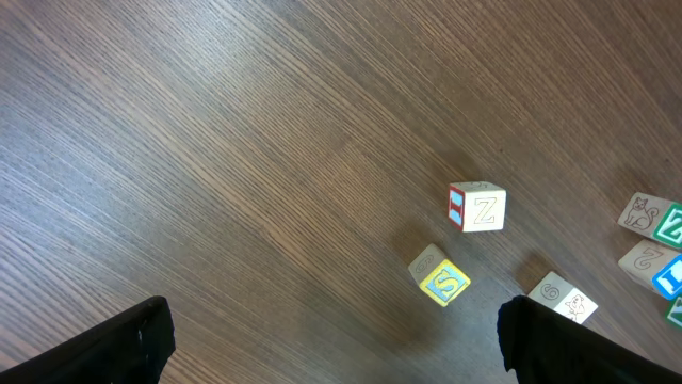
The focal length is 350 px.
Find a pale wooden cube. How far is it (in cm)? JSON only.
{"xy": [476, 206], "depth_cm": 24.3}
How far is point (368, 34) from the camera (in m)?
0.239
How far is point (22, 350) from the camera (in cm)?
27.2
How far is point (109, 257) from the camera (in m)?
0.259
